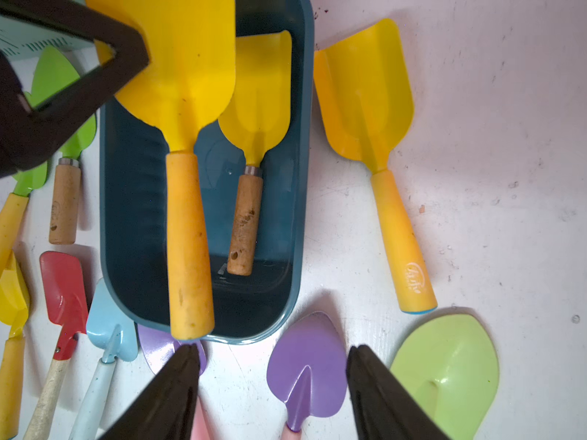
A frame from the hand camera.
Describe the move, relative to the hand, that would put the fingertips at the yellow plastic shovel @ (x=365, y=98). right by 68 millimetres, up by 81 millimetres, forward by 159 millimetres
Align with the yellow shovel blade @ (x=5, y=292): left or right? left
How far forward, along the gripper's axis, is the yellow shovel blade @ (x=5, y=292) from the tips of the jaws? 172 millimetres
